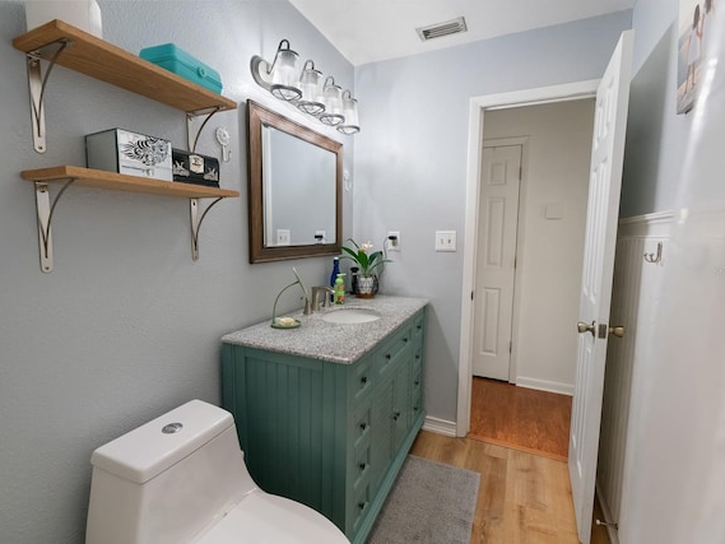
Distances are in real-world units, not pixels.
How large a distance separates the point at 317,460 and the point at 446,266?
1.37 m

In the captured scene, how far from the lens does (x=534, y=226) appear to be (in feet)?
9.46

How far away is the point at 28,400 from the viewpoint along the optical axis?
86cm

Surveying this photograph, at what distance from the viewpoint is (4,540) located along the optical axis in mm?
837

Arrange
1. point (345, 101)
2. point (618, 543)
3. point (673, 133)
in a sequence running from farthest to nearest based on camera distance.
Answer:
point (345, 101)
point (618, 543)
point (673, 133)

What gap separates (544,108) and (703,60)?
7.77 ft

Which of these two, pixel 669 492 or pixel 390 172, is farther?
pixel 390 172

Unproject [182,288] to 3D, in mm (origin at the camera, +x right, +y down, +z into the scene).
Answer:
(-635, 59, 1258)

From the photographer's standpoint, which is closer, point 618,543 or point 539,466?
point 618,543

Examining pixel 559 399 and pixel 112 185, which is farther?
pixel 559 399

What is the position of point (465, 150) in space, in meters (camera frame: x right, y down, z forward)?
(0.61, -0.71, 2.13)

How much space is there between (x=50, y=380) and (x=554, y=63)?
8.28 feet

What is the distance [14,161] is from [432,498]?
1.99 metres

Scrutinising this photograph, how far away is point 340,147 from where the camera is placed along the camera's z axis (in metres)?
2.20

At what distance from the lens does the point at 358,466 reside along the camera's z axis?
4.50 feet

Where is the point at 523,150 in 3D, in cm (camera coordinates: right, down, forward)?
(126, -95, 286)

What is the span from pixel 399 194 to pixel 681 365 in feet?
6.05

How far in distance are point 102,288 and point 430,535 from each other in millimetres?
1566

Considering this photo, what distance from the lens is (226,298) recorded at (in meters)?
1.45

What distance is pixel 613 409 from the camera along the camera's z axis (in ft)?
5.31

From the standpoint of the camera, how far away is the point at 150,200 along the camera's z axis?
44.7 inches

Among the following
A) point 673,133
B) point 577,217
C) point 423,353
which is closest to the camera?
point 673,133

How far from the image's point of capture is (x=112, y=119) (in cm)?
101
